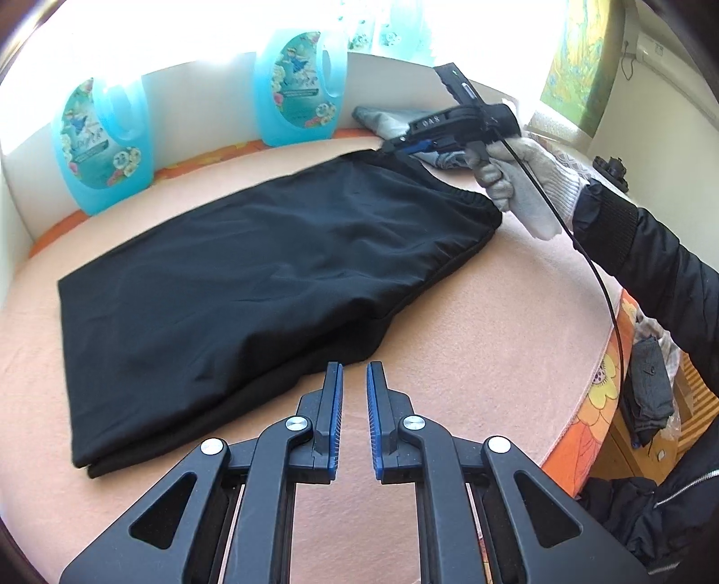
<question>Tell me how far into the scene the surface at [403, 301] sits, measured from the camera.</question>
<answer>196 mm</answer>
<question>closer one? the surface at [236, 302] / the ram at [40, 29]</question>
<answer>I can't spot any ram.</answer>
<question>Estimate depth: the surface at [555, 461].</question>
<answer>136 mm</answer>
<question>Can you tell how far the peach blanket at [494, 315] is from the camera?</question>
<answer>220 mm</answer>
